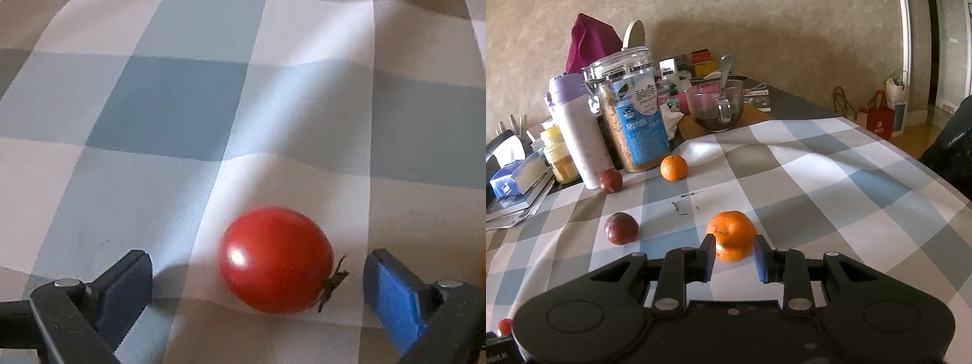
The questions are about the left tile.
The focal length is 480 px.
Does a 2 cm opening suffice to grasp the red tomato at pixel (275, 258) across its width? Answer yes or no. No.
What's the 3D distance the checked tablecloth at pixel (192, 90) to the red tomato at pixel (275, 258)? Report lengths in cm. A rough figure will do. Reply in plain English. They're about 11 cm apart.
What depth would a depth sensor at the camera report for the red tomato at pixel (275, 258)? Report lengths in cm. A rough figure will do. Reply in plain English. I'd say 14 cm.
